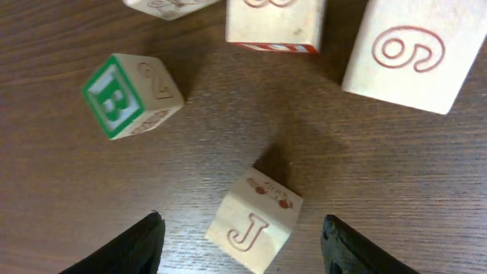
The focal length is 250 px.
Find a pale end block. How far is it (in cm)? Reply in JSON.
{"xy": [256, 218], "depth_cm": 10.1}
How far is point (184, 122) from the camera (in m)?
0.140
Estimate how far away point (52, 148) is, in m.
0.188
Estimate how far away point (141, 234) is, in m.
0.076
